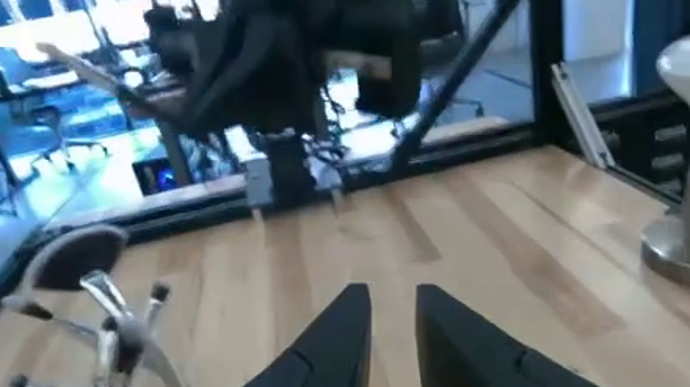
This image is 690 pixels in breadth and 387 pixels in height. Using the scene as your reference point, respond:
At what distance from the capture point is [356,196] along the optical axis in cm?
66.9

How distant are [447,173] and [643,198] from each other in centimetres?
23.8

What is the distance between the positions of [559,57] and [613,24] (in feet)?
11.000

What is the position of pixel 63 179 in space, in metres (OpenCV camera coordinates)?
(-2.186, -0.106, 3.950)

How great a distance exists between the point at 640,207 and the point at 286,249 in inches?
14.61

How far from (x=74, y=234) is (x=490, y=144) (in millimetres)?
514

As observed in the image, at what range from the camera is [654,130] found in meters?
0.705

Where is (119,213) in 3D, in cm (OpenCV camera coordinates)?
(-33.7, 3.1, 76.1)

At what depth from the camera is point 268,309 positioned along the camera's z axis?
0.468 m

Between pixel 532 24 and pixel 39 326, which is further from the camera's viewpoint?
pixel 532 24

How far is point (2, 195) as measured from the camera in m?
3.730

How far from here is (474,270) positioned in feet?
1.515

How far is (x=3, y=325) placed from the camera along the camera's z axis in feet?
1.770

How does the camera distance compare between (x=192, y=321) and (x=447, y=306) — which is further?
(x=192, y=321)

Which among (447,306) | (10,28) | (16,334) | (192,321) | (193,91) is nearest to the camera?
(447,306)

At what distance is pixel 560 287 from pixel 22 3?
4.267m

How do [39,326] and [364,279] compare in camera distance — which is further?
[39,326]

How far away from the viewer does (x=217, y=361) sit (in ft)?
1.359

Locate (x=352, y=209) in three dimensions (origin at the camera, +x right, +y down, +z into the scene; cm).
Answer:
(0.9, 2.0, 63.6)

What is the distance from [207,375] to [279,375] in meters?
0.370

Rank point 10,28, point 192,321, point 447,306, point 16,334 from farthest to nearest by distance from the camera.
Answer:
point 10,28
point 16,334
point 192,321
point 447,306

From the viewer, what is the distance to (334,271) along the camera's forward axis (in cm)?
50.7

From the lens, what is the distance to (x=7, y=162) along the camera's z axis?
3.859 metres
